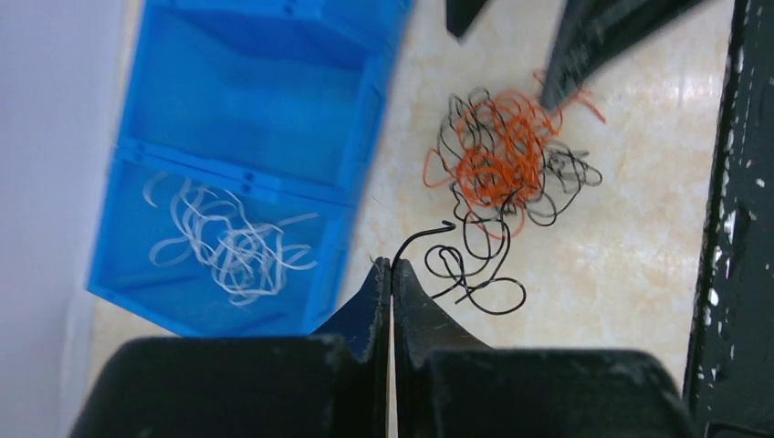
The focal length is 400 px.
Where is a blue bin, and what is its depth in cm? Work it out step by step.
Location: (172, 294)
Endpoints: (101, 228), (337, 290)
Apparent size = √((337 - 101)² + (290 - 228)²) = 244 px
Physical size ≈ 24.7 cm
Distance from the camera = focal length × physical size / apparent size = 400 × 24.7 / 244 = 40.5 cm
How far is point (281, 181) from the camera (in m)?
0.32
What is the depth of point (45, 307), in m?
0.53
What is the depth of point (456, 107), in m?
0.39
